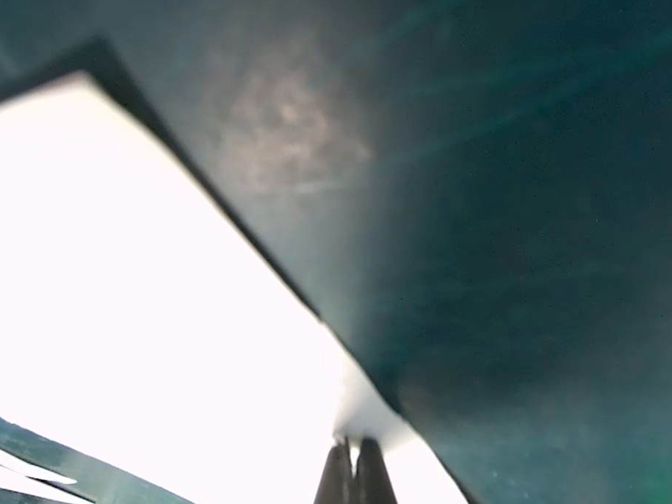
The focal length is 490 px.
The camera is separated from the point at <317, 288> by 2.3 inches.
In the comparison between the point at <186, 327> and the point at <32, 384>, the closer to the camera is the point at <186, 327>.
A straight line from the point at <186, 327> to the point at <595, 456> would be 2.7 inches long.
Along the camera's viewing axis, the point at <56, 347> is 3.6 inches out.
The point at <595, 456> sits 3.3 inches from the camera.
The distance between the lens and the point at <47, 317> is 3.2 inches.
The point at <485, 474> is at a depth of 4.0 inches.
